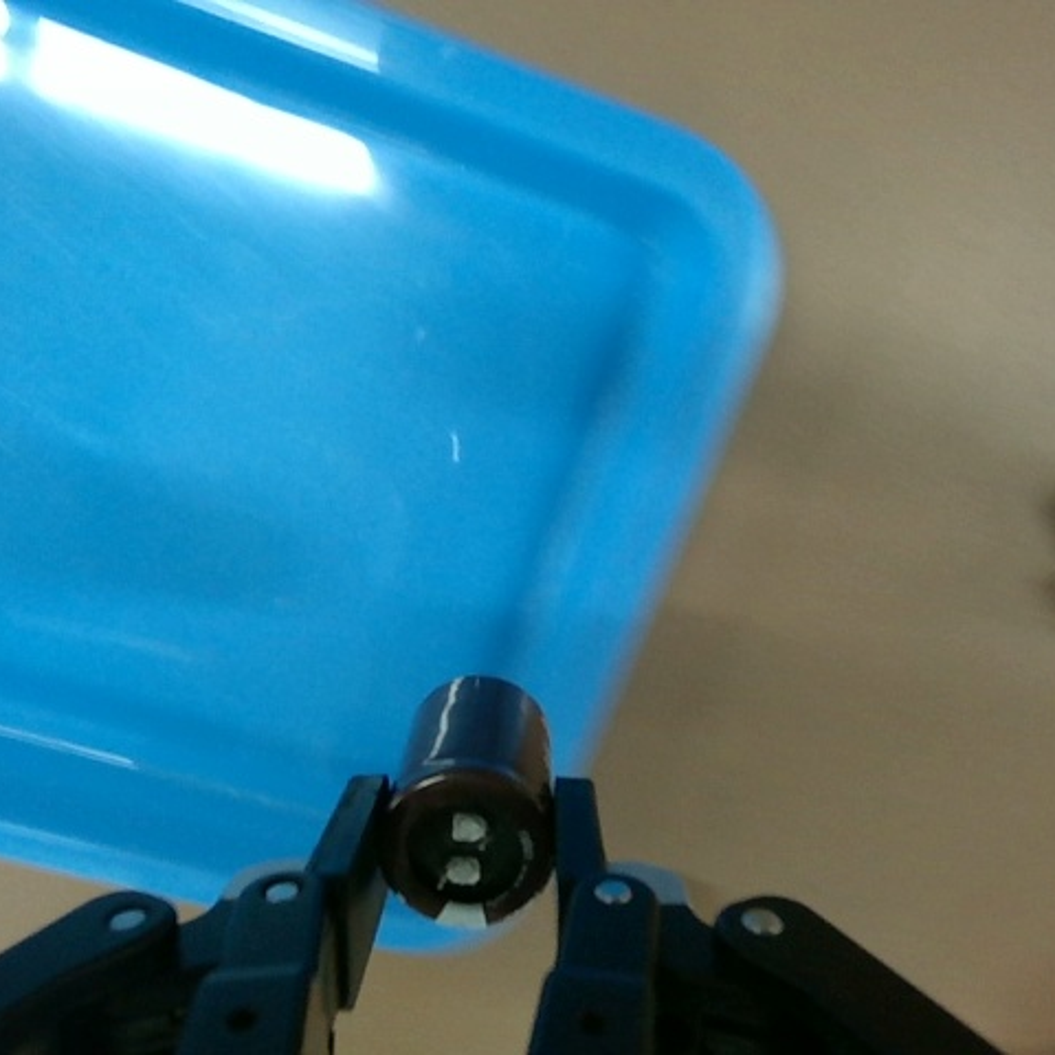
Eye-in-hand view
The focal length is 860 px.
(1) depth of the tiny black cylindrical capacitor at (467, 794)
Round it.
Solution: 14 centimeters.
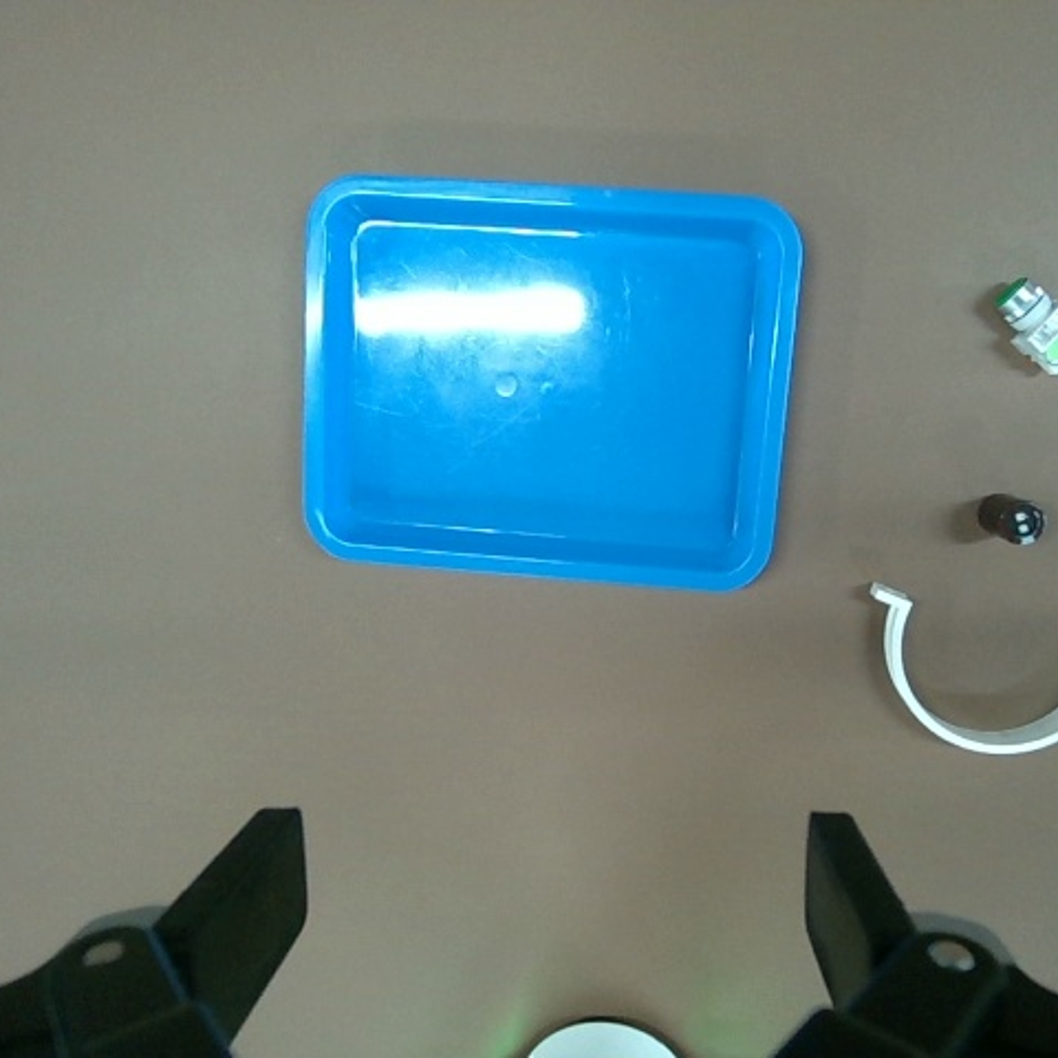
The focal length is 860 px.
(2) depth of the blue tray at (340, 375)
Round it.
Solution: 61 centimeters.
